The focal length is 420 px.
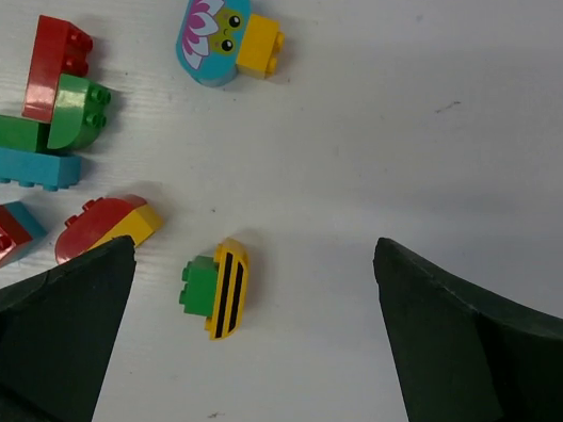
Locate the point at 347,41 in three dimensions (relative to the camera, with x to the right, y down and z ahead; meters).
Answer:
(0.044, -0.115, 0.280)

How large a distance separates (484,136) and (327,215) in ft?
0.401

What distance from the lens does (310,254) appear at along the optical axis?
0.301 metres

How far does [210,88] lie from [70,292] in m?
0.206

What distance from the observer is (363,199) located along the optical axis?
29.6cm

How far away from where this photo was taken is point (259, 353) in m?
0.310

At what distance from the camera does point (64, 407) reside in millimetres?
101

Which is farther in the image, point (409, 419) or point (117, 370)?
point (117, 370)

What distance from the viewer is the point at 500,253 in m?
0.306

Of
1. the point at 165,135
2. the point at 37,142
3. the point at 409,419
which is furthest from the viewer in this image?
the point at 165,135

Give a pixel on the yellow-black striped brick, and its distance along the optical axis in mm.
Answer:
(227, 289), 269 mm

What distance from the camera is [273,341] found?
30.9 cm

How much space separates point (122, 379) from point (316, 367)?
14.4cm

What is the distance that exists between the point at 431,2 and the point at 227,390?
310mm

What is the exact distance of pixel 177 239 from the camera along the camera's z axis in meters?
0.295

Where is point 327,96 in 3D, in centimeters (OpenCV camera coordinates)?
(3.2, -7.9, 28.5)

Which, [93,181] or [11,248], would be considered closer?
[11,248]

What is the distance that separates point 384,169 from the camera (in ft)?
0.964
